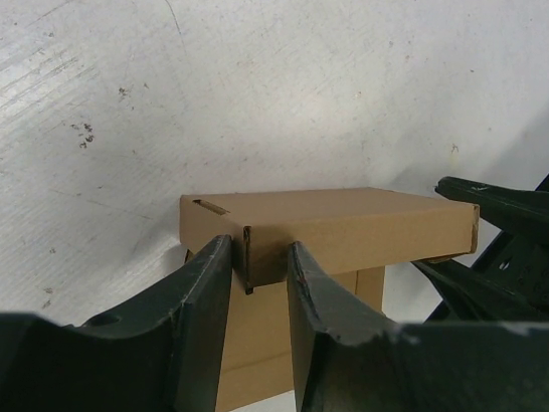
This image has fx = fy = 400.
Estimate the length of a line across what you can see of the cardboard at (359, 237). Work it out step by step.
Actual size: about 14.6 cm
Edges: (186, 245), (476, 232)
Apparent size = sqrt((476 - 186)^2 + (245 - 232)^2) = 290 px
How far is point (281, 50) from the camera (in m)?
0.224
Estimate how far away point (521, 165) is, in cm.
35.8
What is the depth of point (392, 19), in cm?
26.0
